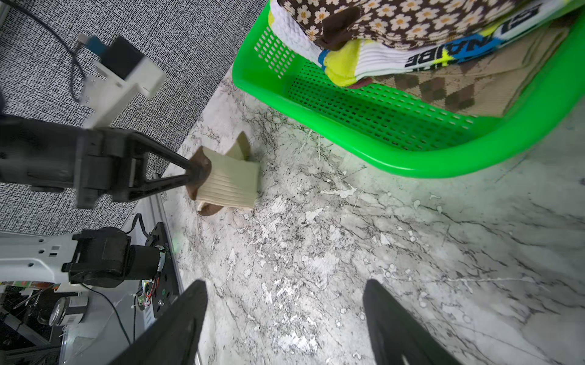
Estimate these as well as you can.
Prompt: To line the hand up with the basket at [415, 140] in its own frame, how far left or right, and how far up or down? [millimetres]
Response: 144 right and 21 up

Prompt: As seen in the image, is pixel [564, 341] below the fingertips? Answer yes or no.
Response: yes

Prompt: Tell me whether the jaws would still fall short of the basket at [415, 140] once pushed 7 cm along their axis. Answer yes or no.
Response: yes

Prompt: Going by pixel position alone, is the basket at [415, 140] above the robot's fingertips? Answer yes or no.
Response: yes

